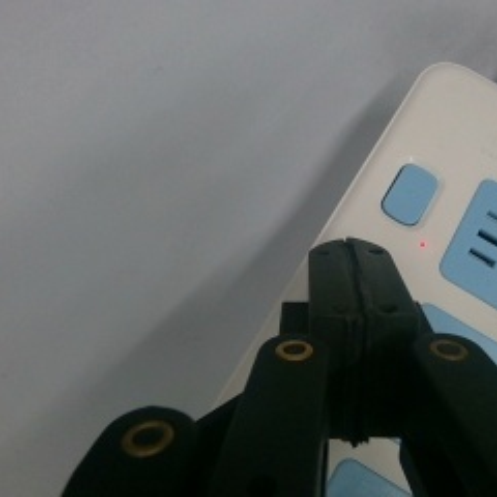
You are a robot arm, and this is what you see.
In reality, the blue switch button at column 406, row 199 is 1.1 cm wide.
